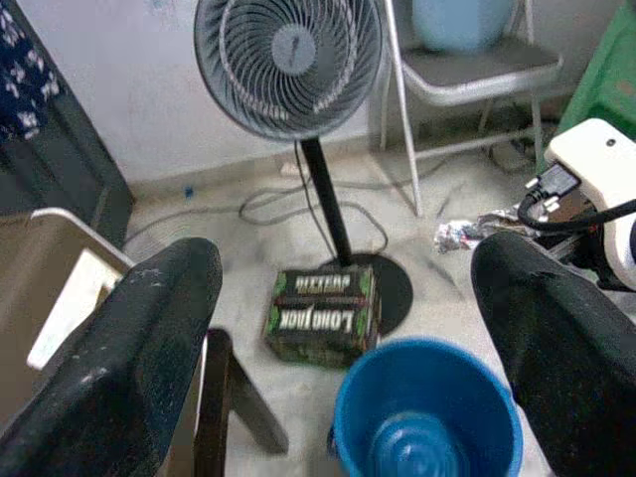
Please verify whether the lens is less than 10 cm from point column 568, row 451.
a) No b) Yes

b

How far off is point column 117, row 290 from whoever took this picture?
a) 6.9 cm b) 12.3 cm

a

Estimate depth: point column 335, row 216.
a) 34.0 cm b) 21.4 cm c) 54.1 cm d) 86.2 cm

d

